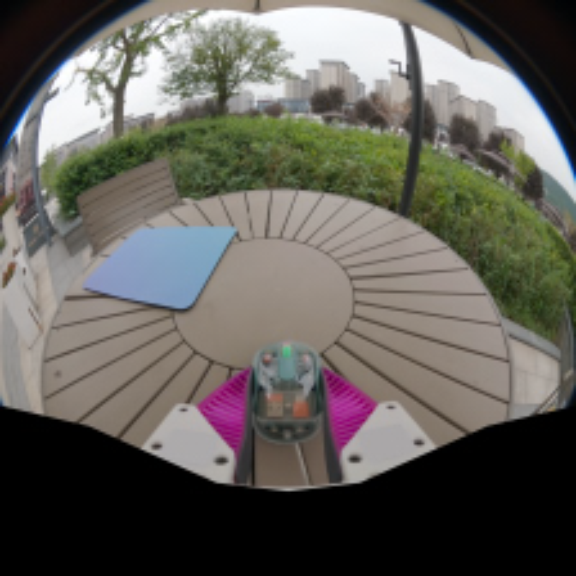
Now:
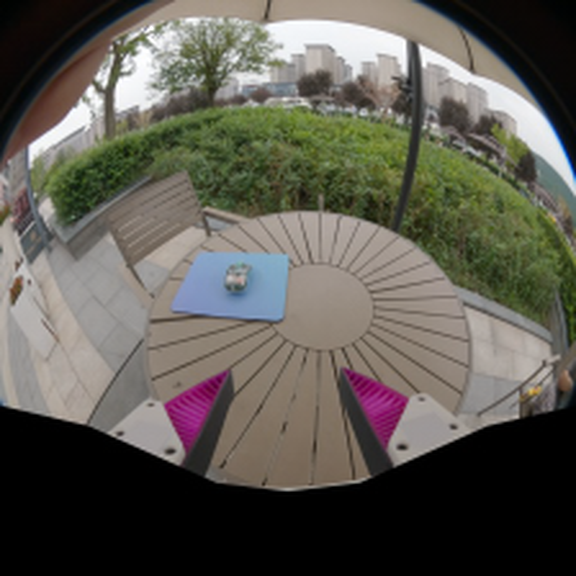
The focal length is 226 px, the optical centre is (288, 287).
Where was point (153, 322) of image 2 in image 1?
[66, 299]
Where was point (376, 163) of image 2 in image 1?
[381, 164]
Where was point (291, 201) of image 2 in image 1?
hidden
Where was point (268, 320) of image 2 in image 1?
[171, 307]
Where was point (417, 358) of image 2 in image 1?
[429, 395]
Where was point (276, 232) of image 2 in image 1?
[234, 207]
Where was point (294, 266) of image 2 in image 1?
[240, 240]
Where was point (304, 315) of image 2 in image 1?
[228, 304]
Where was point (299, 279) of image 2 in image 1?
[240, 255]
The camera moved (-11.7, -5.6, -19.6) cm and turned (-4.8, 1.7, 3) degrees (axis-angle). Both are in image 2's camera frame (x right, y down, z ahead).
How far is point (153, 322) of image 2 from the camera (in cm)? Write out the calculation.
Same point in image 1: (66, 299)
Lens distortion: too large to triangulate
Depth ≈ 44.8 cm
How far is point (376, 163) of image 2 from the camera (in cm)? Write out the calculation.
Same point in image 1: (381, 164)
Lens distortion: too large to triangulate
Depth ≈ 147.9 cm
